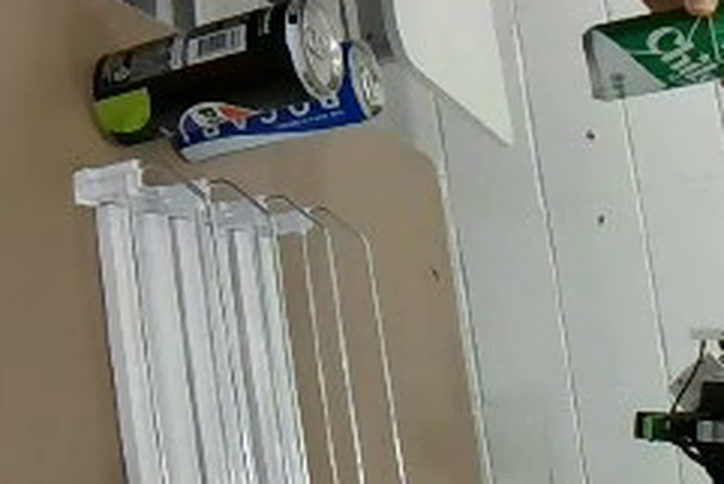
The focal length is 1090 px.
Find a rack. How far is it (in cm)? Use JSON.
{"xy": [208, 260], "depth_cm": 67.4}
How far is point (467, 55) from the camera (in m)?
1.509
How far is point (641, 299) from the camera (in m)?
2.130
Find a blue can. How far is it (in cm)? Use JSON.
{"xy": [202, 121], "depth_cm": 58.7}
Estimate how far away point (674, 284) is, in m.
2.118
